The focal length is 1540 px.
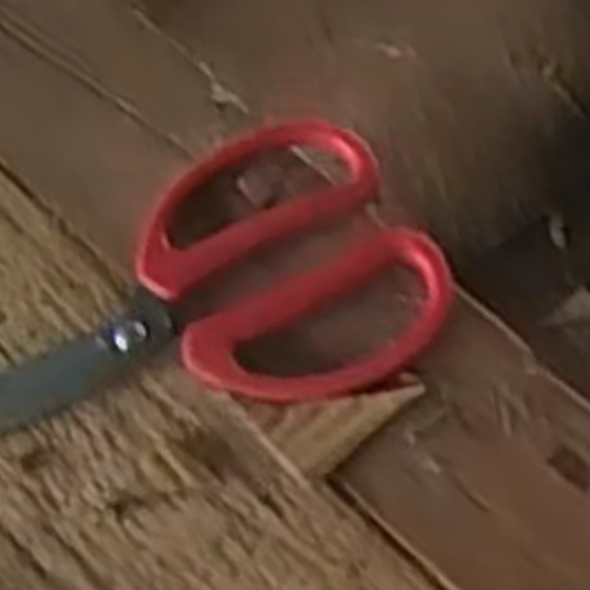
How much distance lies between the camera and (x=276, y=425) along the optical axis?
53.7cm

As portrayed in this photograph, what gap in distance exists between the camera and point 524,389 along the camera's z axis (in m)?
0.551

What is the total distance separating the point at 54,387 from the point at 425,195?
0.812 metres

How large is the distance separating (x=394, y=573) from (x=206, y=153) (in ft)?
0.563

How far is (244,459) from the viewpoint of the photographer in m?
0.534

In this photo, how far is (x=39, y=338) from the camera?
0.549 m

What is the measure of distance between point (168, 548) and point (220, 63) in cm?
102.2

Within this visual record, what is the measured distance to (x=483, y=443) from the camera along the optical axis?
541 mm

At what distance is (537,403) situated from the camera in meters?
0.550

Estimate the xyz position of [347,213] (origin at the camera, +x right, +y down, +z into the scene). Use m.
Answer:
(0.019, -0.030, 0.571)

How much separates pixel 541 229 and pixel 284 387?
829mm

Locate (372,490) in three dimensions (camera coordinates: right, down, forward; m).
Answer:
(0.026, 0.066, 0.535)

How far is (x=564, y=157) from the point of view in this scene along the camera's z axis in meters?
1.357

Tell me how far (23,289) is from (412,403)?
0.476ft

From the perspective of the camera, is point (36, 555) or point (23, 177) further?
point (23, 177)

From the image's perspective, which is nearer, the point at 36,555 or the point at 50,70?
the point at 36,555

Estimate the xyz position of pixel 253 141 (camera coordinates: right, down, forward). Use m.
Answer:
(-0.016, -0.058, 0.580)

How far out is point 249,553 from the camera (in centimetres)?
52.2

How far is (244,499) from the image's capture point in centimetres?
52.9

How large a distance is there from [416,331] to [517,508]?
6.9cm
